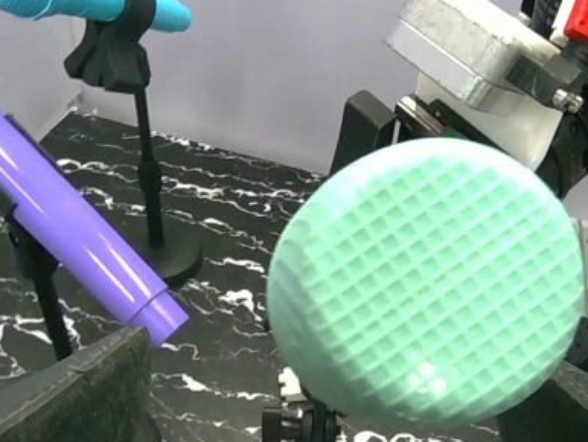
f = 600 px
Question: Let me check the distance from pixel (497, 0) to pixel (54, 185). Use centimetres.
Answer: 57.1cm.

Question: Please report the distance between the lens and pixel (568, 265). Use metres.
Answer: 0.088m.

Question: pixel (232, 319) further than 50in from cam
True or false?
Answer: False.

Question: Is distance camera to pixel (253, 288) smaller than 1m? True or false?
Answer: True.

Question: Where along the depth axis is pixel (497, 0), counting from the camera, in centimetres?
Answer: 69.7cm.

